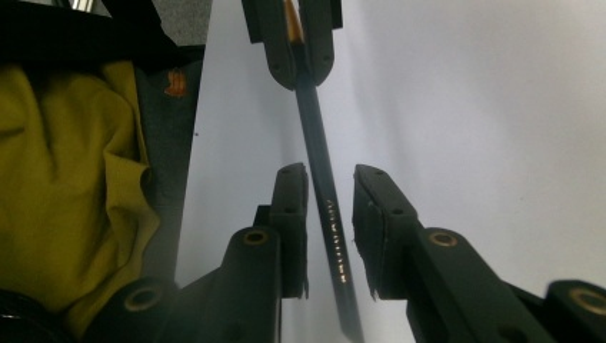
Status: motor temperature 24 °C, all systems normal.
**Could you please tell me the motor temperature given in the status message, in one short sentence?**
The motor temperature is 24 °C.

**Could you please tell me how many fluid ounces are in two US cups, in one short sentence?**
Two US cups equal 16 US fluid ounces.

**From the viewpoint of this shot, is point (413, 69) under 100 millimeters away? Write 1 for yes and 0 for no.**
0

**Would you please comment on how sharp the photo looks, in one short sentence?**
The photo looks somewhat soft and blurry.

**Checking: how far is the pencil at (322, 177) from point (303, 142)?**
Roughly 88 millimeters.

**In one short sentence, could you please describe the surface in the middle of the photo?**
It is a plain, smooth, whitish surface.

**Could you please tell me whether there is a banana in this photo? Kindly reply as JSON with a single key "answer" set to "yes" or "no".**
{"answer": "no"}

**What's the range from the camera to the pencil at (322, 177)?**
97 millimeters.

**For this image, determine the depth of point (379, 190).**
Its depth is about 85 millimeters.

